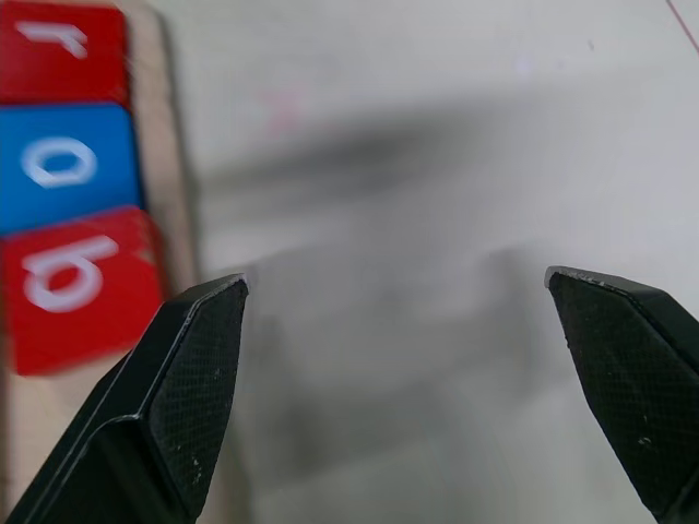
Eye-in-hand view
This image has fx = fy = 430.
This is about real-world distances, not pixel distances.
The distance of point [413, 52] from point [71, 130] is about 11.3 cm.
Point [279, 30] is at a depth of 14.3 cm.
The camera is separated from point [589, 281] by 8.7 cm.
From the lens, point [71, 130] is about 10.6 cm away.
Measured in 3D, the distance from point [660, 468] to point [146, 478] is 7.7 cm.
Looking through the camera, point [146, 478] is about 6.0 cm away.
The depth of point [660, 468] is 6.7 cm.
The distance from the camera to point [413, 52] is 15.4 cm.
